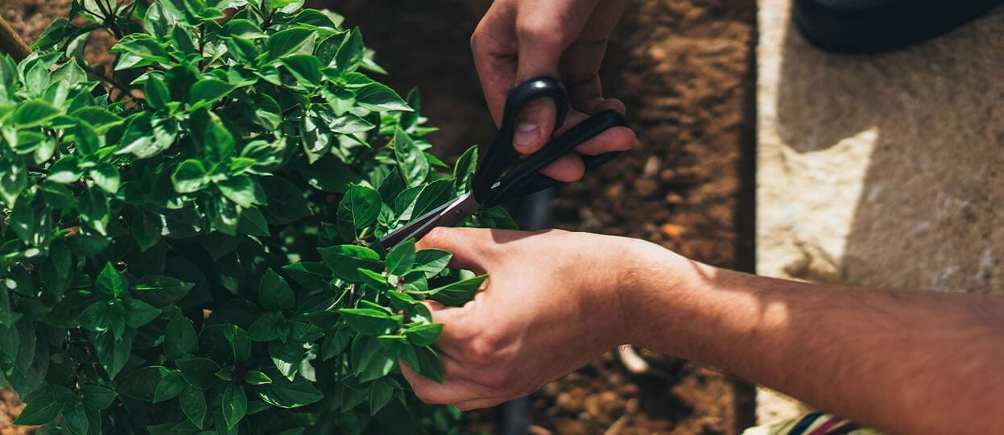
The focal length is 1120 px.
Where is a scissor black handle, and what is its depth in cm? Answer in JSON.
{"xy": [551, 154], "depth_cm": 64.7}
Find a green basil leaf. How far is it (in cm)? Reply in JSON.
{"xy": [287, 391], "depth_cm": 60.0}
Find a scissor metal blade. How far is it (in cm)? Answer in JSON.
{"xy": [434, 220], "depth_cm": 64.4}
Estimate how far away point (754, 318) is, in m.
0.62
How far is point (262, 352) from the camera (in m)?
0.62
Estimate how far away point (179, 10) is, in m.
0.59
